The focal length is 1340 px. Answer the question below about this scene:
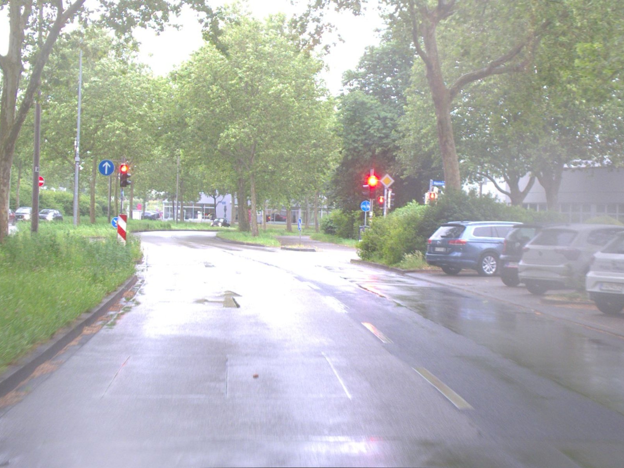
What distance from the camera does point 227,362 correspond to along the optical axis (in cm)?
1305

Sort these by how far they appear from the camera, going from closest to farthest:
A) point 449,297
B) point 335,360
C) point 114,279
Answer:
1. point 335,360
2. point 114,279
3. point 449,297

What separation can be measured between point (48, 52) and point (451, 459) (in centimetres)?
3690

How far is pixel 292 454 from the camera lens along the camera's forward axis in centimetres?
801

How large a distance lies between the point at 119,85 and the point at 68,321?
6611 cm

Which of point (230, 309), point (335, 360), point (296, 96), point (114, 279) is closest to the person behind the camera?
point (335, 360)

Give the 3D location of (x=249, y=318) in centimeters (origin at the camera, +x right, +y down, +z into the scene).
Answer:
(-86, 116, 1850)

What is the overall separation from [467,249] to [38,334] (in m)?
23.0

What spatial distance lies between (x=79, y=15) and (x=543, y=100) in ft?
47.7

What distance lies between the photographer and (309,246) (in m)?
63.0

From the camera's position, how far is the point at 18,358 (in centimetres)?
1169

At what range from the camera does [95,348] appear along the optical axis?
1396 cm

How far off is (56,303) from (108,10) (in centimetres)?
2820

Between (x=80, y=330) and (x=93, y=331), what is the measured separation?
1.09 meters

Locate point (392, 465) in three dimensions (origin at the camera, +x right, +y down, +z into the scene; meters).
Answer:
(0.47, 1.34, 7.80)

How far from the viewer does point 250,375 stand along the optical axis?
474 inches

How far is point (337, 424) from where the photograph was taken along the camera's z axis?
9.23 meters

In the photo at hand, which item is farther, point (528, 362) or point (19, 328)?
point (528, 362)

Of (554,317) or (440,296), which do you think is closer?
(554,317)

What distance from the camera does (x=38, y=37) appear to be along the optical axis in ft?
128

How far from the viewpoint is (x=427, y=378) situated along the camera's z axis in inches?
471

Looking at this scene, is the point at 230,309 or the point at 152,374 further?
the point at 230,309

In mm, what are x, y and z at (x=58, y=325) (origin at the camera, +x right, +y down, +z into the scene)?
(-2695, 963, 14176)
